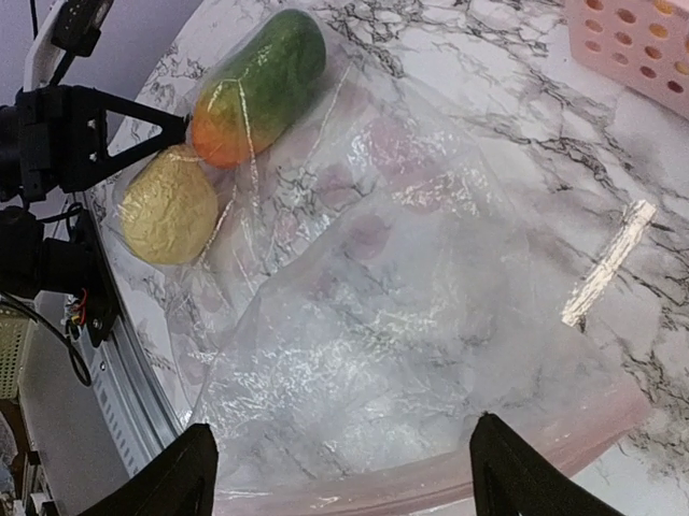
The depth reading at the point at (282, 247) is 23.3 cm.
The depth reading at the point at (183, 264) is 28.6 cm.
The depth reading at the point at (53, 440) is 43.0 cm.
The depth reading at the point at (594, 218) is 14.2 cm.
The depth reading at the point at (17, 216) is 28.6 cm.
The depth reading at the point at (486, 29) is 18.4 cm.
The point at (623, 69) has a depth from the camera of 12.5 cm.
